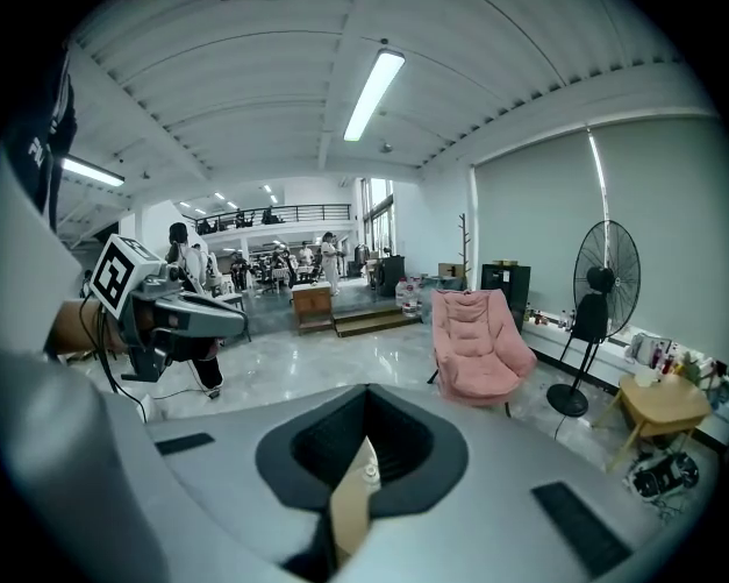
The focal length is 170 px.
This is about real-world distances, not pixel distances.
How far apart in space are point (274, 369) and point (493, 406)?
2.215 meters

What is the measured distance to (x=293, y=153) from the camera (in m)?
2.269

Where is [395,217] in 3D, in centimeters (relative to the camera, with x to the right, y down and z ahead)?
(83.3, -199.2, 443.2)

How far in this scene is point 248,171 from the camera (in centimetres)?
230.6

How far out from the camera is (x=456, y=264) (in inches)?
104.89

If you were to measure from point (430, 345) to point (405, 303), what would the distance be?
1056 millimetres

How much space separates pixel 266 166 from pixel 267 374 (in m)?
3.138

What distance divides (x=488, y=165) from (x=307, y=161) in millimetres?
2865

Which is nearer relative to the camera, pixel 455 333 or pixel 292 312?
pixel 455 333

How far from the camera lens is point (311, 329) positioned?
279.5 centimetres

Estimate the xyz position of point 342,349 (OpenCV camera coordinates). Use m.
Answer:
(-0.294, 0.772, 2.232)

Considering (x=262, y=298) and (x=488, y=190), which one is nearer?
(x=488, y=190)

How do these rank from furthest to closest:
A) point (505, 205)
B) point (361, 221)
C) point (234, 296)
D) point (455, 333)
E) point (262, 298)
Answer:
point (361, 221), point (262, 298), point (234, 296), point (505, 205), point (455, 333)

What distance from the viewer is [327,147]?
2017mm

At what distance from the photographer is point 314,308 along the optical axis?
2.751m

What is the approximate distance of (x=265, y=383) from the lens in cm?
154.0

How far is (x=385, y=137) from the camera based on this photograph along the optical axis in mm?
2107

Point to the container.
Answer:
(366,469)
